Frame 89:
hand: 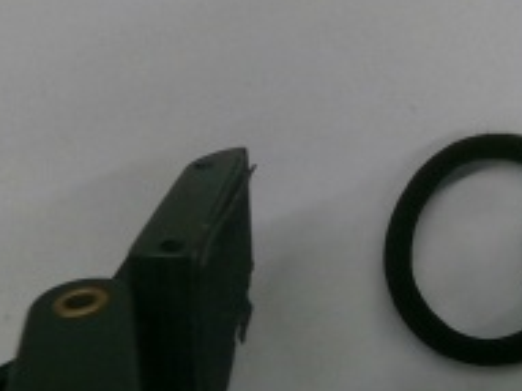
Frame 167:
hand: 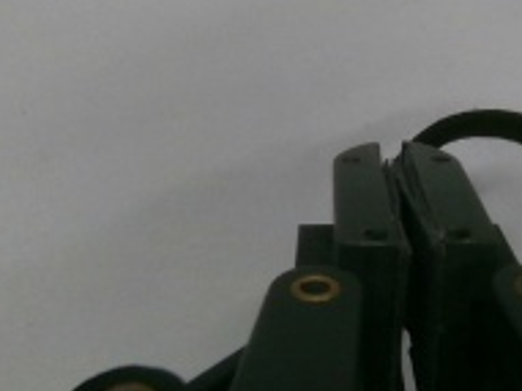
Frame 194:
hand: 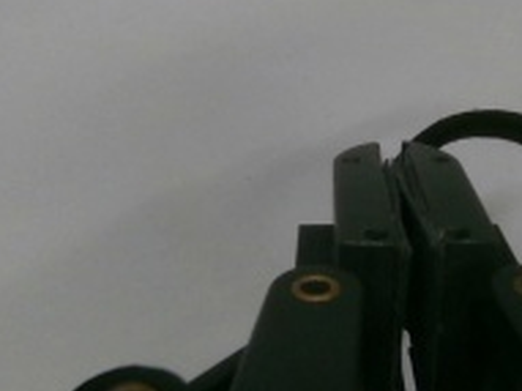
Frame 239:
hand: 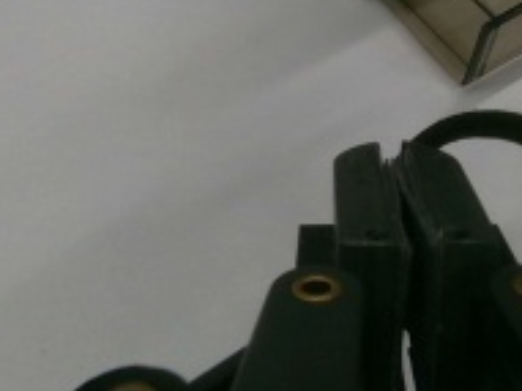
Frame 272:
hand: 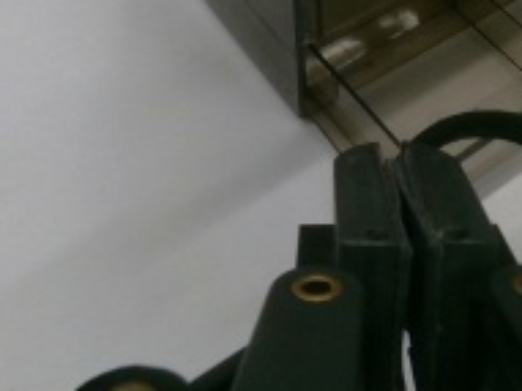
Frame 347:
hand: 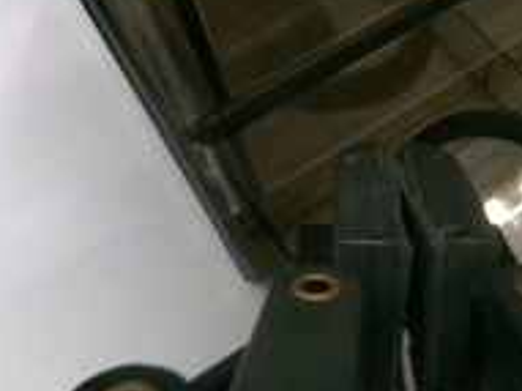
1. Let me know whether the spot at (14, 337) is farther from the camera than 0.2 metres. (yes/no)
No
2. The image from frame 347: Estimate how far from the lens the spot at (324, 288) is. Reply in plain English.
That's 0.08 metres.
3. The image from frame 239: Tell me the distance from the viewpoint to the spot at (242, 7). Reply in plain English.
The camera is 0.22 metres from the spot at (242, 7).
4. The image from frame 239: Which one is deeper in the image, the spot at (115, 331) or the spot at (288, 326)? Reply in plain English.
The spot at (115, 331), it's more distant.
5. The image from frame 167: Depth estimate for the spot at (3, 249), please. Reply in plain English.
It's about 0.14 metres away.
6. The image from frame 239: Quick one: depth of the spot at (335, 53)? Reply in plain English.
Somewhere near 0.21 metres.
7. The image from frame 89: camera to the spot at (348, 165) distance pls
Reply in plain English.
Looks like 0.13 metres.
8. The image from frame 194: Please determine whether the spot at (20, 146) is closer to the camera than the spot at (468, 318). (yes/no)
No
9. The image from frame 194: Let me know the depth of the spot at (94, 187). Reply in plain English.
Approximately 0.16 metres.
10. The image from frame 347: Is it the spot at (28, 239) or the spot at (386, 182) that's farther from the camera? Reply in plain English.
The spot at (28, 239) is further.
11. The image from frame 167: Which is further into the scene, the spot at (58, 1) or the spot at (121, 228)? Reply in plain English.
The spot at (58, 1) is deeper.
